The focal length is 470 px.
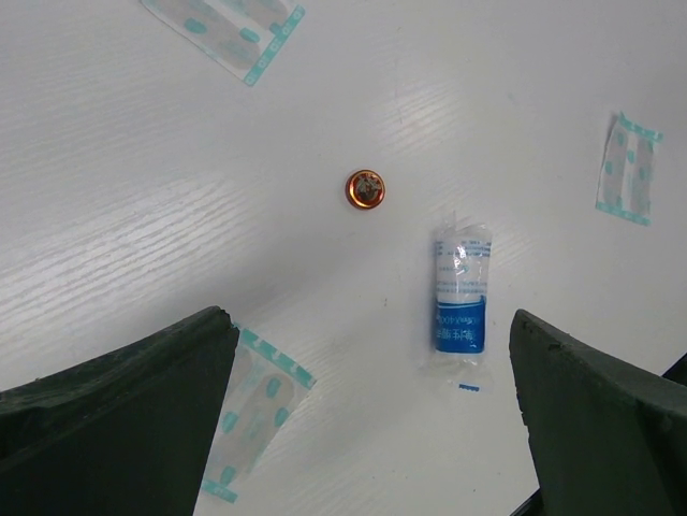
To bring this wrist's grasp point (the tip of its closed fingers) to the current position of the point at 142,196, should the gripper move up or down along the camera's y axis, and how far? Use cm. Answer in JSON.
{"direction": "up", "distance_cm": 5.3}

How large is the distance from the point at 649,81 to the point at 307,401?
40.9 cm

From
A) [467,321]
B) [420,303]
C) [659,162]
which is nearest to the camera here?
[467,321]

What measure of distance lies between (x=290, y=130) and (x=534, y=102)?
200 mm

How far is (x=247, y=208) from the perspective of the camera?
0.289 metres

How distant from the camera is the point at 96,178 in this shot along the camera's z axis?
265 mm

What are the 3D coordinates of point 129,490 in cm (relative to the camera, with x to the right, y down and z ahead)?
(-4.2, 4.5, 9.3)

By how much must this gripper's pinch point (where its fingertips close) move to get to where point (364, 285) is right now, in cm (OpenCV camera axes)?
(0.6, 0.0, 16.2)

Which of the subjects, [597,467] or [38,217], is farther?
[38,217]

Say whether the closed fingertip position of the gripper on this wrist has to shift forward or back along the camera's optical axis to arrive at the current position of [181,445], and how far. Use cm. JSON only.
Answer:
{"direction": "back", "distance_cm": 3.4}

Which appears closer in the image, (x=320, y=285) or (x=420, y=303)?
(x=320, y=285)

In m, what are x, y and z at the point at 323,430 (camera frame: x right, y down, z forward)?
(-0.012, 0.110, 0.299)

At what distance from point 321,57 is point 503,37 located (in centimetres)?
15.2

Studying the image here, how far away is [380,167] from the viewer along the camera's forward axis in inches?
12.49

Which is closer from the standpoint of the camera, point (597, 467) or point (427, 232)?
point (597, 467)

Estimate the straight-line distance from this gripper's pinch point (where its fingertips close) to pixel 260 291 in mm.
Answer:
152

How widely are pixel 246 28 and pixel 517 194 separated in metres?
0.223

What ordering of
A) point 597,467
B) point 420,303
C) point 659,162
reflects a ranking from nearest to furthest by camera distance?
point 597,467 < point 420,303 < point 659,162

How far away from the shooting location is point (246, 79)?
0.292 metres

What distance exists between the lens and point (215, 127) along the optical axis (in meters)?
0.285

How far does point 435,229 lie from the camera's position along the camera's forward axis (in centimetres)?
32.9

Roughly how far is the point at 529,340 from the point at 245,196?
208mm

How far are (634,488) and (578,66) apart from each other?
1.300 feet

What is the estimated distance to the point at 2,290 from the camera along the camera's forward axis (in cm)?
25.0

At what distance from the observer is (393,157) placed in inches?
12.62

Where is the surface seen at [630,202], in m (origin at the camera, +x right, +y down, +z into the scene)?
(0.254, -0.049, 0.390)

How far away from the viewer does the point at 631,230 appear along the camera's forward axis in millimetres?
389
